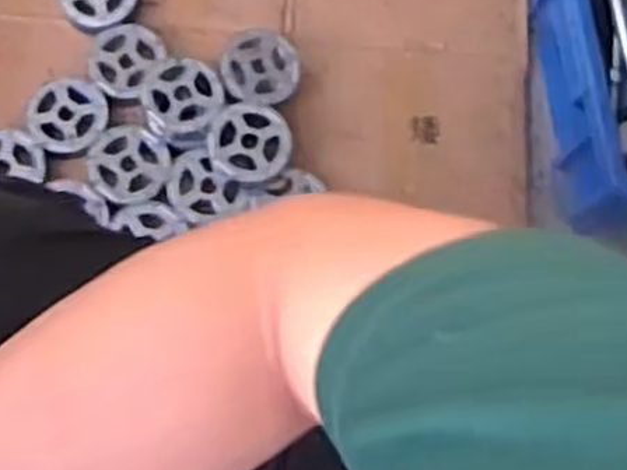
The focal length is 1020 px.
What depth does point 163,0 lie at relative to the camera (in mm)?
1019

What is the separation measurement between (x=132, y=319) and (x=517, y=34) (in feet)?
2.480

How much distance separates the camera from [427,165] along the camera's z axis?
1.014 metres

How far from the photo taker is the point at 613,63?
0.930m

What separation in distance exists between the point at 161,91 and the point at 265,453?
24.05 inches

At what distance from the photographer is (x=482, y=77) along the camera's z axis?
1.039 meters

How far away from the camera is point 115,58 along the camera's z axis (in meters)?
0.971

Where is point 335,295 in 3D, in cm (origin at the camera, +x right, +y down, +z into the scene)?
(0.7, 2.1, 36.1)

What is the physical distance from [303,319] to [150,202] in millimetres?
590

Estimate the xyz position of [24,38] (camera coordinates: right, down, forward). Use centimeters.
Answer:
(-28.8, -19.5, 98.0)

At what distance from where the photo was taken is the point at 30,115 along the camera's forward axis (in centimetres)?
95.5

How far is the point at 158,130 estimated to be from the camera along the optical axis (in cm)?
95.3

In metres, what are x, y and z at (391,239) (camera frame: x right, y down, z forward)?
(0.028, 0.001, 0.373)

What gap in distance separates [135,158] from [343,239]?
0.609m

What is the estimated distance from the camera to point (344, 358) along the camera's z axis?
0.340 metres

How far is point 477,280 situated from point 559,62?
69.6 centimetres

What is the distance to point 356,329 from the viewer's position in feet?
1.113
